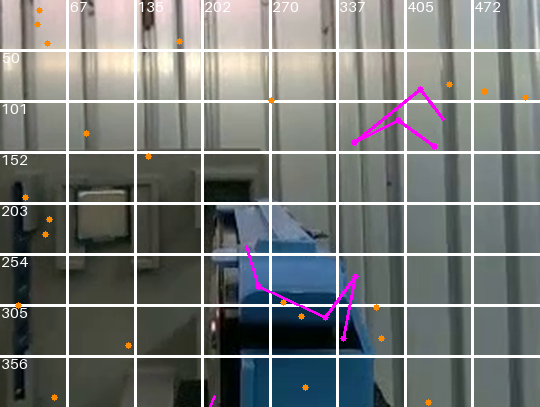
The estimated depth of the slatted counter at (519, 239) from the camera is 49.7 cm.
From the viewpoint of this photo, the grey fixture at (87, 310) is 46.6 cm away.
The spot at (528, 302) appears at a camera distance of 50.0 cm.
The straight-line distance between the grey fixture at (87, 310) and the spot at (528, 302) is 29.4 cm.
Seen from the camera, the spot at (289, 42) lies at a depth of 47.5 cm.
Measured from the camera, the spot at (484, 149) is 49.1 cm away.
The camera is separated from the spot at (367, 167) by 48.6 cm.
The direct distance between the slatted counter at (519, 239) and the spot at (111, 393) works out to 29.0 cm.
